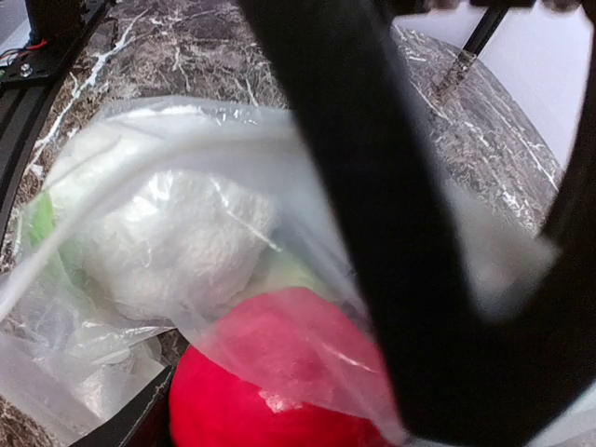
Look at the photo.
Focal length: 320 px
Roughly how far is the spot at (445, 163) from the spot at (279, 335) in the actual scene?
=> It's about 28.6 centimetres.
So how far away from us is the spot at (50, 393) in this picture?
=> 10.4 centimetres or so.
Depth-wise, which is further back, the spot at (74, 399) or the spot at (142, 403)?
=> The spot at (74, 399) is the more distant one.
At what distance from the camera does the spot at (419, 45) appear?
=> Maybe 46.4 centimetres.
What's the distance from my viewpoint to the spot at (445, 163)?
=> Looks like 29.3 centimetres.
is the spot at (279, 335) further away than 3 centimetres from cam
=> yes
